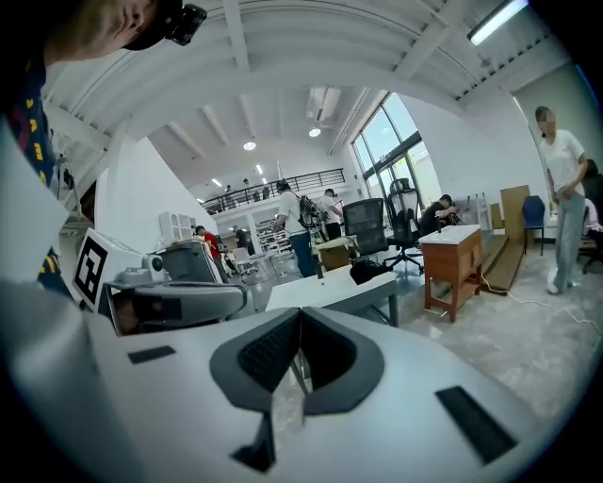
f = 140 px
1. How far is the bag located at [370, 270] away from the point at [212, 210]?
6.81 m.
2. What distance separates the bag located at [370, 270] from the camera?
0.81 m.
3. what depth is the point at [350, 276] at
0.92 m.
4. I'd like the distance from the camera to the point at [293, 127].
5.26 m.
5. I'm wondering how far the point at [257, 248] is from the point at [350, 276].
5.51 m.
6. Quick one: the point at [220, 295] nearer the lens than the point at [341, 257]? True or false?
True.
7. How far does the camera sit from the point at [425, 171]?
3.04 m.
